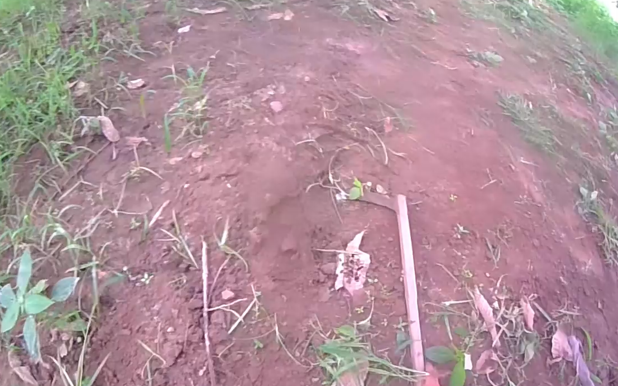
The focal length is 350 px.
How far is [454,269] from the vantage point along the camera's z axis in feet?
2.448

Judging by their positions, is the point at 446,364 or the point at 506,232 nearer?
the point at 446,364

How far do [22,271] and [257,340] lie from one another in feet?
1.399

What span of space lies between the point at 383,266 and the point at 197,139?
53.9 centimetres

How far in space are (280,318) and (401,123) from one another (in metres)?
0.700

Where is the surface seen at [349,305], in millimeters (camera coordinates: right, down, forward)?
(83, 223, 661)

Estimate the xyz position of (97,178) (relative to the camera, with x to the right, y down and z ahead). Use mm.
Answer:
(-523, -54, 747)

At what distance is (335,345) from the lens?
592 mm

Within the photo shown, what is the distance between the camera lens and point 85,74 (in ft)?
3.086

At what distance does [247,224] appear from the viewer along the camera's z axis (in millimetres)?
640

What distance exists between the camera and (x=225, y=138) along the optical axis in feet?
2.678

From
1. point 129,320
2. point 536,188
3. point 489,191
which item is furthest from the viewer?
point 536,188

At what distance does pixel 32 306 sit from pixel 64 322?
0.425ft

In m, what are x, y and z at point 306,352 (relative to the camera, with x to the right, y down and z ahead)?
(-0.001, 0.285, 0.574)

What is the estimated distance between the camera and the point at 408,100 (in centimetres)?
110.8

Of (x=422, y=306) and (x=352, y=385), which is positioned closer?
(x=352, y=385)

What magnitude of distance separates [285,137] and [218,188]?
21.1 centimetres

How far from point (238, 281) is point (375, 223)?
0.348 meters

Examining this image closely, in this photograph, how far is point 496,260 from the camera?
2.599ft

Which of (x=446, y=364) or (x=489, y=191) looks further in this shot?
(x=489, y=191)

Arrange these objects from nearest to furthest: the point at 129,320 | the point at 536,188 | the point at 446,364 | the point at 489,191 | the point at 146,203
the point at 129,320 < the point at 446,364 < the point at 146,203 < the point at 489,191 < the point at 536,188

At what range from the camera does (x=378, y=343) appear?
2.054 feet

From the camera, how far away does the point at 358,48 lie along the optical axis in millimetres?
1208
